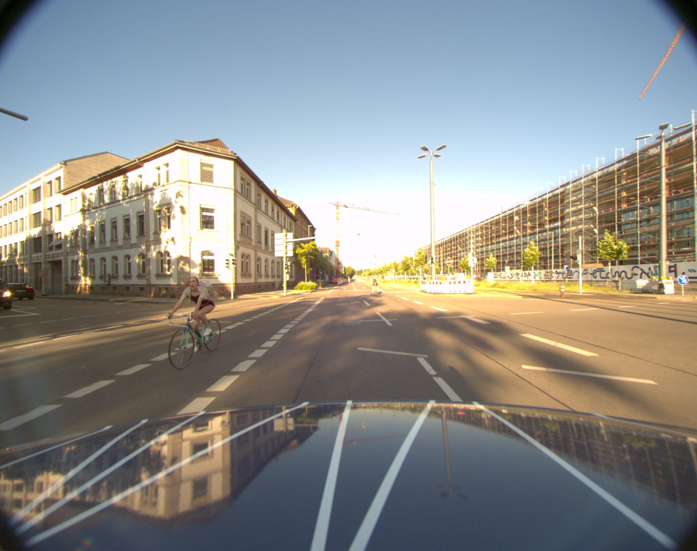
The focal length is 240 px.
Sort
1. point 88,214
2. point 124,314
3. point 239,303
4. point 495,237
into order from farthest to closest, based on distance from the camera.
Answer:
point 495,237 → point 88,214 → point 239,303 → point 124,314

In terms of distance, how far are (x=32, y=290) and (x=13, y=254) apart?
32.2 metres

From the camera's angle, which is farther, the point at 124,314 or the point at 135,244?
the point at 135,244

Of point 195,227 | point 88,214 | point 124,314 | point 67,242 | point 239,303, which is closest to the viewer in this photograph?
point 124,314

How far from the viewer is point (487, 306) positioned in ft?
39.8

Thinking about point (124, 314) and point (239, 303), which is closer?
point (124, 314)

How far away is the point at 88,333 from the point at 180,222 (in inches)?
560

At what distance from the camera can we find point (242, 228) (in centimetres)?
2346

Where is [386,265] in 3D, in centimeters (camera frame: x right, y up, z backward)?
(961, 329, -6354)

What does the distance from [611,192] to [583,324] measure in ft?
178

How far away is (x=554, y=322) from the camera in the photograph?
7853 millimetres

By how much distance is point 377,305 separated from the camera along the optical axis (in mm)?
14090

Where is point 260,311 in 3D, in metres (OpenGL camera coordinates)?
(-4.52, -1.68, -12.42)

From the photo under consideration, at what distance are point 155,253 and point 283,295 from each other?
37.2ft

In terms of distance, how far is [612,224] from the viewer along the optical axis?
4172 centimetres

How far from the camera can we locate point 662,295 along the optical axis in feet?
54.6

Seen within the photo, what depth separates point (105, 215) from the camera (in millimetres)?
25394

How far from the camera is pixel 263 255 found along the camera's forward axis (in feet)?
93.9

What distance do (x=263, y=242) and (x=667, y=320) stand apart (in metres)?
29.7

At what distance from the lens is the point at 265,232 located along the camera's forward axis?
29.6 meters

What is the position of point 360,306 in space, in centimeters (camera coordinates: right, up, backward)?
(60, -158, -1393)

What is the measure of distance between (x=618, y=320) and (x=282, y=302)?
634 inches

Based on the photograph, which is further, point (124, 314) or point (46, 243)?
point (46, 243)
